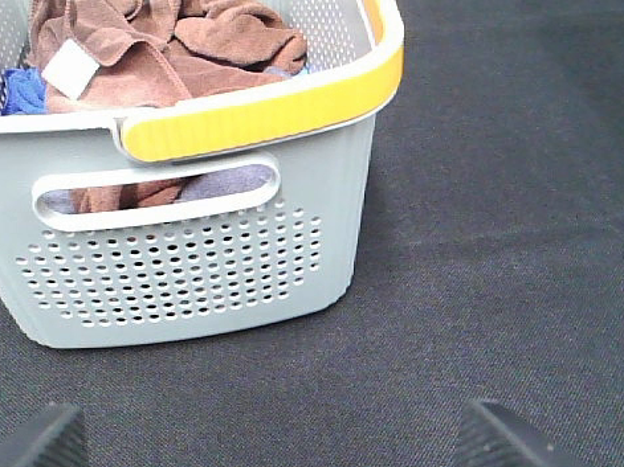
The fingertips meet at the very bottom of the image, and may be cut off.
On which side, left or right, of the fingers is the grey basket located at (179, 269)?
Left.
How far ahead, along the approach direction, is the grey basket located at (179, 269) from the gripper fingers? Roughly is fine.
25 cm.
